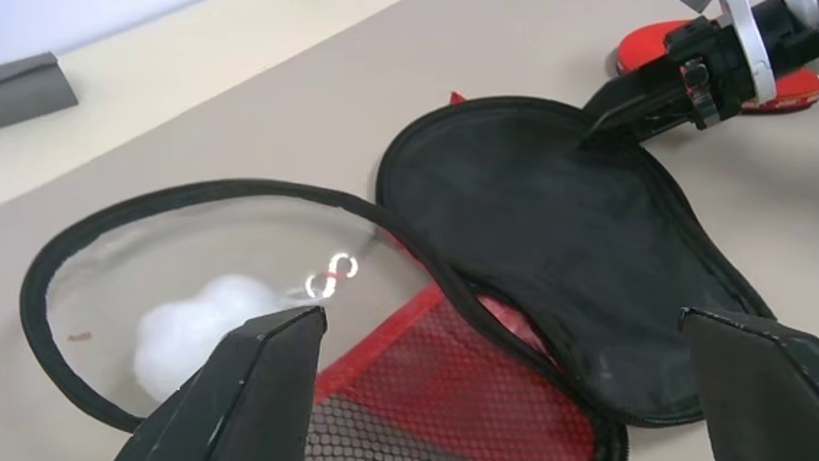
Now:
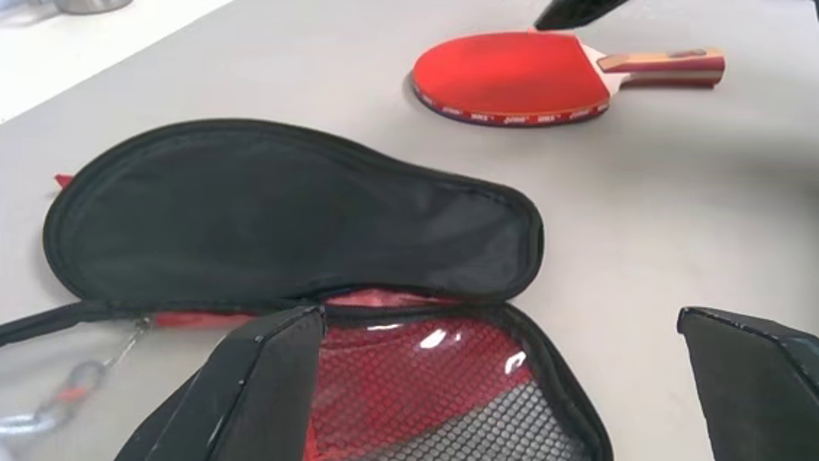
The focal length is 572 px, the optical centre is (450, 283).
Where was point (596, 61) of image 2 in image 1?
hidden
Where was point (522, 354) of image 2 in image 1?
hidden
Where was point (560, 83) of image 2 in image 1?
hidden
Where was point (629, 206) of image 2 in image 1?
out of view
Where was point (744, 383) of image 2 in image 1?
on the gripper
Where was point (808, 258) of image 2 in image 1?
out of view
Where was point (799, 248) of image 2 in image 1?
out of view
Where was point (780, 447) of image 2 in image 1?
on the gripper
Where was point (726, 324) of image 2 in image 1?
on the gripper
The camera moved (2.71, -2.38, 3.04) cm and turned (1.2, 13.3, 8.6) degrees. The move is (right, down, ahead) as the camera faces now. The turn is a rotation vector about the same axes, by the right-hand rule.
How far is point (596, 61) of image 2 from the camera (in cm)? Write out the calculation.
In image 1: hidden, so can't triangulate
Depth ≈ 45.7 cm
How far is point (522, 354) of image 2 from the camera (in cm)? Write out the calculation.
In image 1: hidden, so can't triangulate
Depth ≈ 25.1 cm
